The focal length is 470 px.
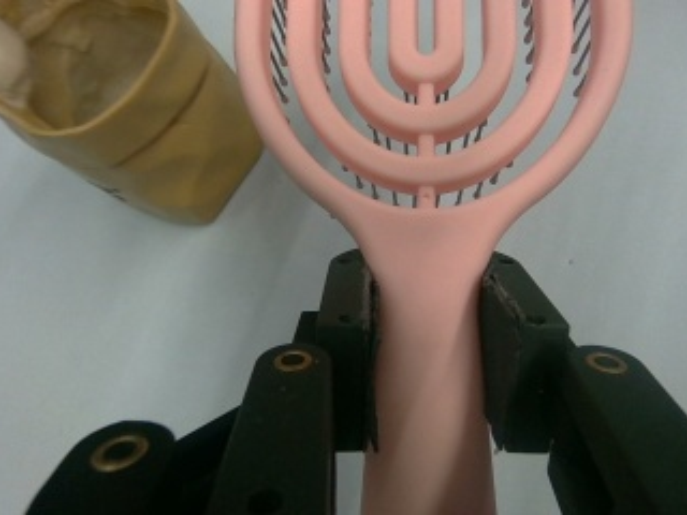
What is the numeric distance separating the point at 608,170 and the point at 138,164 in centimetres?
17.6

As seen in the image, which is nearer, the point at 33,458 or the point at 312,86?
the point at 312,86

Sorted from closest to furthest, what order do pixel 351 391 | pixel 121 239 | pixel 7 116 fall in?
pixel 351 391 → pixel 7 116 → pixel 121 239

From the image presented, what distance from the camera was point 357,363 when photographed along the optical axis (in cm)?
6.9

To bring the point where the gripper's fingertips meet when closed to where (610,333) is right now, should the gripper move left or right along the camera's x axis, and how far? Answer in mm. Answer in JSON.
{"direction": "right", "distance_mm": 79}

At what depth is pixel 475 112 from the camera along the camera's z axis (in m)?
0.08

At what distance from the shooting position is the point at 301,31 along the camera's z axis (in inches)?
3.15

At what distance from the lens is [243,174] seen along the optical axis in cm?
20.8

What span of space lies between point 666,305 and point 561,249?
4.2 cm

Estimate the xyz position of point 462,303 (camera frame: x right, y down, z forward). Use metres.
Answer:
(0.020, 0.008, 0.077)

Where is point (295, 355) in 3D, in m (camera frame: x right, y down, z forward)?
(-0.007, 0.015, 0.071)

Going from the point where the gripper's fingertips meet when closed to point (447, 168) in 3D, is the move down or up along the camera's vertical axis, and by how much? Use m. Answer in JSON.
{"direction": "up", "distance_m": 0.023}

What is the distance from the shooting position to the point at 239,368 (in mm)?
191

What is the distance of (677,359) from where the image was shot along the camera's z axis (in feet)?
0.51

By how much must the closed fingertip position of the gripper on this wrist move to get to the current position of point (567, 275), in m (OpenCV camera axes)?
(0.067, 0.000, 0.059)

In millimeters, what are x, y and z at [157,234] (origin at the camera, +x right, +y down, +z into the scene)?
(-83, -10, 217)

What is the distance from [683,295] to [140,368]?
215 mm

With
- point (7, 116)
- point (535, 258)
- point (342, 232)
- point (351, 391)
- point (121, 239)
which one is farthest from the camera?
point (121, 239)

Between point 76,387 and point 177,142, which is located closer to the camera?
point 177,142

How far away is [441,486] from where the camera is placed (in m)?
0.07

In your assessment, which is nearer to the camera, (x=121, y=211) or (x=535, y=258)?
(x=535, y=258)

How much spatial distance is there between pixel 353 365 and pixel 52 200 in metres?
0.22

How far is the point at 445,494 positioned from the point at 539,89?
6.7cm

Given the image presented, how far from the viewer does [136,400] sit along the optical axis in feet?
0.65

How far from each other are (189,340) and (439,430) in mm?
149

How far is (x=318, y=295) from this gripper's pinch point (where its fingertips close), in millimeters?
85

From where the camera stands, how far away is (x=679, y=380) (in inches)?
6.05
